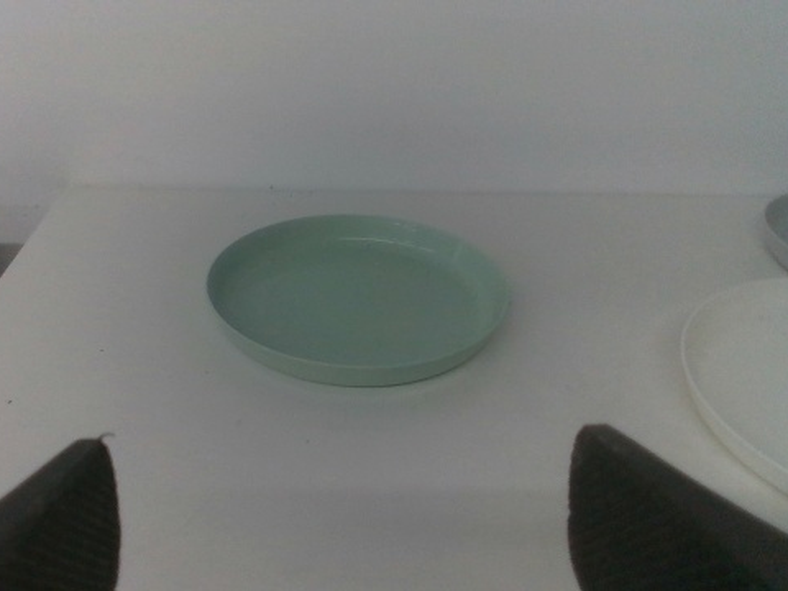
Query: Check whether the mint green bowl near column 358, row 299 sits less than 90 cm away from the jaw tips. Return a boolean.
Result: True
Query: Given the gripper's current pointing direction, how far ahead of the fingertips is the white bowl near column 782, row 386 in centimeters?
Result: ~26.1 cm.
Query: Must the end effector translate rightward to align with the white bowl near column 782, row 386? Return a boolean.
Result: True
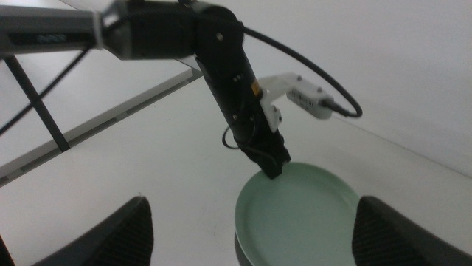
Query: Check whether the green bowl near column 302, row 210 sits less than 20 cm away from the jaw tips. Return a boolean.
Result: False
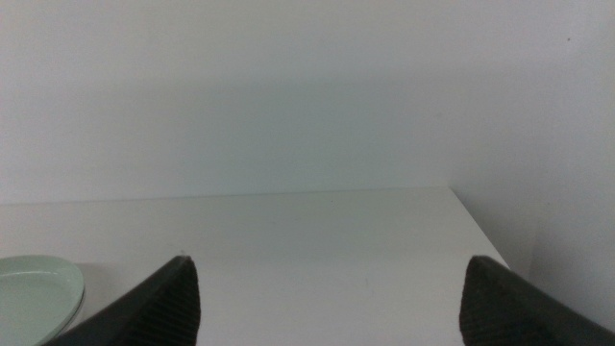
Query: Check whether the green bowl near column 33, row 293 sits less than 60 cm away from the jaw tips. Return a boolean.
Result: True
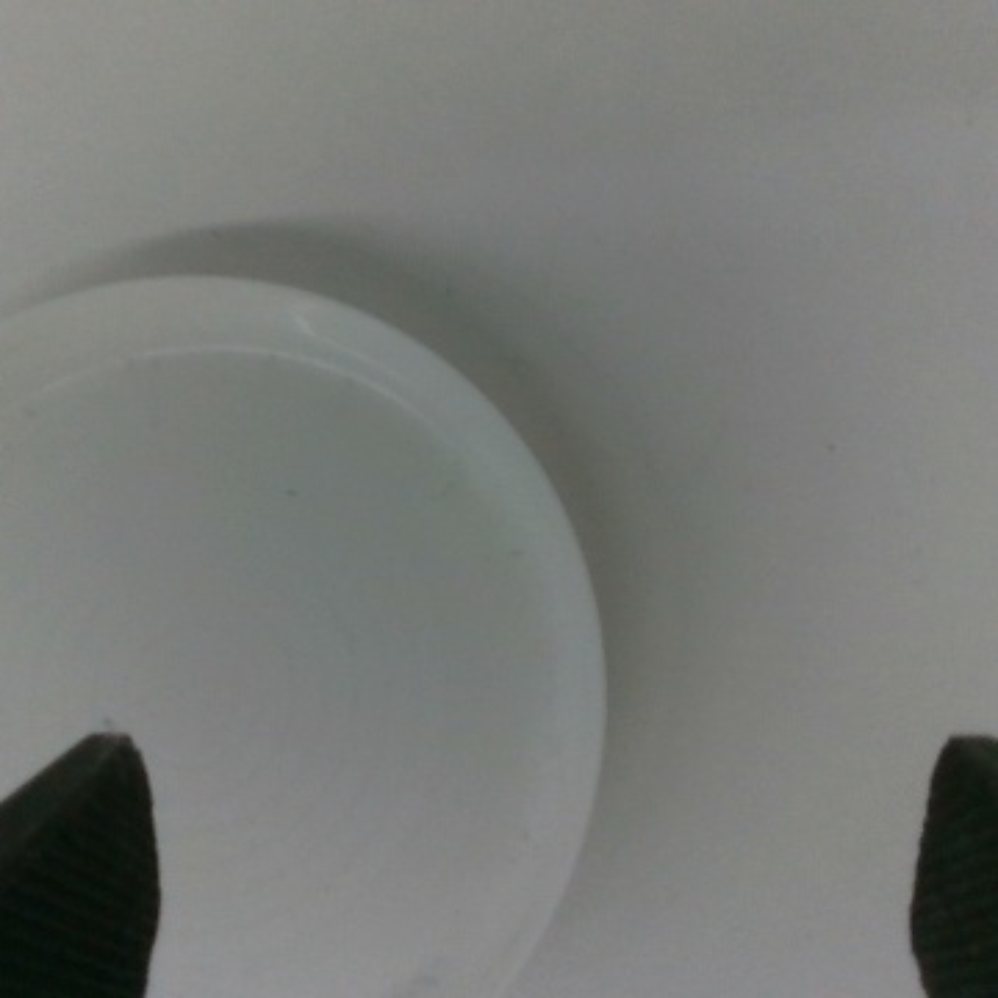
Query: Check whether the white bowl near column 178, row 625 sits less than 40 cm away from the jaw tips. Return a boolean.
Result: True
